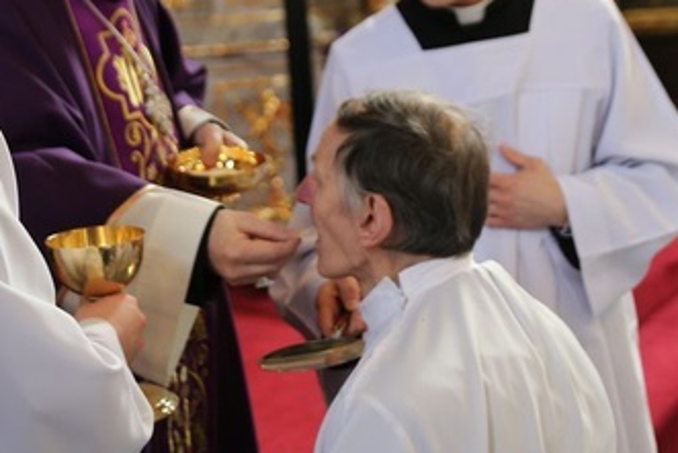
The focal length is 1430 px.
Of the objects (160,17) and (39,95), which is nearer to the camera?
(39,95)

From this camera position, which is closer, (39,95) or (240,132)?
(39,95)

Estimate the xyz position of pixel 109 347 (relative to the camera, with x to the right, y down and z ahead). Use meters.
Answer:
(-0.28, 0.15, 1.78)

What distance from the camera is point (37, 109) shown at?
8.62 feet

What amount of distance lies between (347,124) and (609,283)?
102cm

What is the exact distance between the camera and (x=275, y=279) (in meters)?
2.88

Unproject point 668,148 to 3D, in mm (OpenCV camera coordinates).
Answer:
(698, -165, 3019)

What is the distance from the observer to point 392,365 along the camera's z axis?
1.91 meters

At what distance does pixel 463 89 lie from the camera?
10.00 feet

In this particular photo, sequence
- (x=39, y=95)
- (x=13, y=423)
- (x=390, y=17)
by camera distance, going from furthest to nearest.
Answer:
(x=390, y=17)
(x=39, y=95)
(x=13, y=423)

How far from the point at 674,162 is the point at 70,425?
1742 mm

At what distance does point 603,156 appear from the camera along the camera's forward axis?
3.04m

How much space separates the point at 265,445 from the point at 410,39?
186cm

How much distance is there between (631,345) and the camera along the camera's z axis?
120 inches

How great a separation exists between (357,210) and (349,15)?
7461mm

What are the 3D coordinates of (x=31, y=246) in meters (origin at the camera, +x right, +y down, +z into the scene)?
(-0.36, 0.02, 1.70)

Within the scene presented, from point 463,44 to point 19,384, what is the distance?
1.70 metres

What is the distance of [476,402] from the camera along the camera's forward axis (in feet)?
6.18

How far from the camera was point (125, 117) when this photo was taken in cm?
293

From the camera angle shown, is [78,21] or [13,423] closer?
[13,423]

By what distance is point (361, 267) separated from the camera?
7.00ft

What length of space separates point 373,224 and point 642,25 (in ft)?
41.4

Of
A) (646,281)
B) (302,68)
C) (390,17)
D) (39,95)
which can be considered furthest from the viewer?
(646,281)
